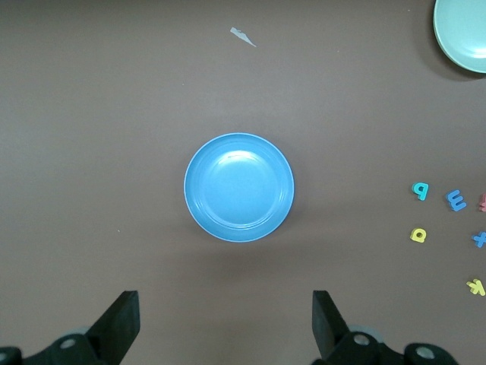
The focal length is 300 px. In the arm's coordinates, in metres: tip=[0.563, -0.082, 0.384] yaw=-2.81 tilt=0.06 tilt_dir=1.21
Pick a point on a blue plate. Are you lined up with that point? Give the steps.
Blue plate: at (239, 188)
Where the gripper would land: (247, 191)
Error right in the image ≈ -0.015 m
Error up in the image ≈ 0.006 m
Image right, in the arm's axes = (cos(yaw), sin(yaw)) = (cos(-2.81), sin(-2.81)) = (-0.946, -0.326)
Image up, in the arm's axes = (-sin(yaw), cos(yaw)) = (0.326, -0.946)
Move = error right × image right + error up × image up = -0.015 × (-0.946, -0.326) + 0.006 × (0.326, -0.946) = (0.016, -0.001) m
New position = tip + move = (0.563, -0.082) + (0.016, -0.001) = (0.579, -0.083) m
Length of the move = √(0.016² + (-0.001)²) = 0.016 m
Lined up (within 0.02 m)? 0.016 < 0.02, so yes
